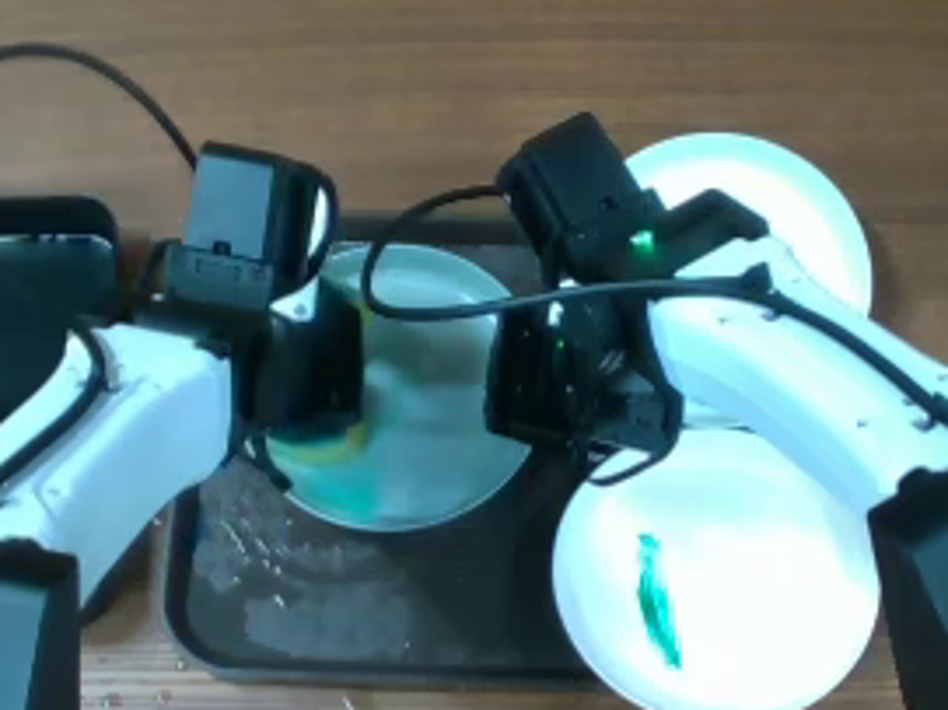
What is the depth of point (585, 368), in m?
0.799
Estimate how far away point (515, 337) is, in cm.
85.1
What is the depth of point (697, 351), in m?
0.653
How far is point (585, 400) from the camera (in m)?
0.819
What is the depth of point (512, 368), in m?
0.846
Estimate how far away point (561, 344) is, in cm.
82.2
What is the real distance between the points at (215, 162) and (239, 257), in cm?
4.3
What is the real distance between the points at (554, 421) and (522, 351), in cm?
4.1
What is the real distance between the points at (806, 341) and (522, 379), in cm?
26.6
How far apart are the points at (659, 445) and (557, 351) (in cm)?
8.0
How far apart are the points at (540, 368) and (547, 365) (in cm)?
0.9
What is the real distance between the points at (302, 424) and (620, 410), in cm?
16.9
